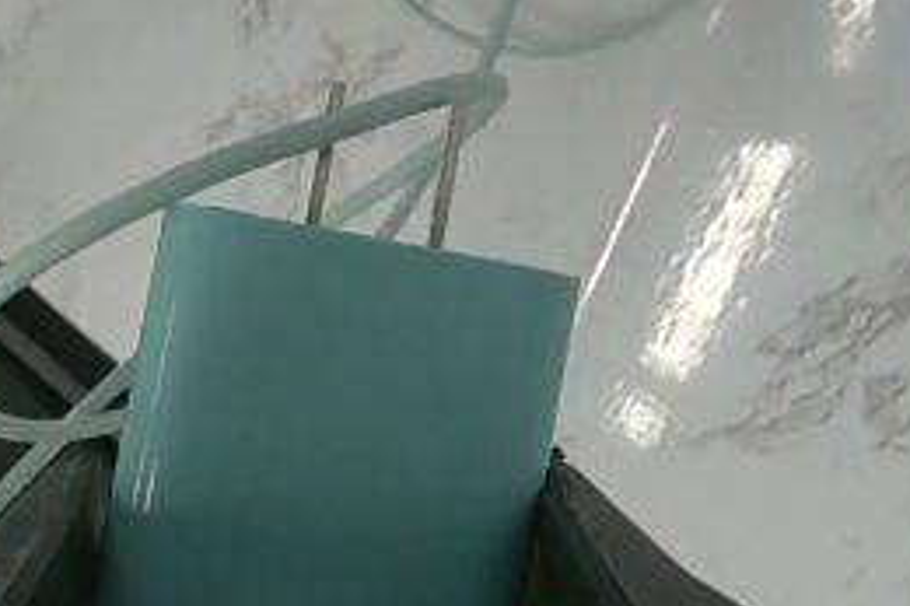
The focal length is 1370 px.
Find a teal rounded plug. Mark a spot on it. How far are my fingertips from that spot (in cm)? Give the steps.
Where the fingertips would meet: at (319, 496), depth ~ 14.9 cm
Teal rounded plug: at (348, 397), depth ~ 12.8 cm
Ahead = object depth - fingertip depth = 12.8 - 14.9 = -2.1 cm
Right of the fingertips ~ 0.3 cm
Down from the fingertips ~ -1.2 cm
Total distance = sqrt(ahead**2 + right**2 + down**2) = sqrt((-2.1)**2 + 0.3**2 + (-1.2)**2) = 2.4 cm
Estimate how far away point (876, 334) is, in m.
0.31
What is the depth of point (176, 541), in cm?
12.7
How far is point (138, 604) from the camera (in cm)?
12.7
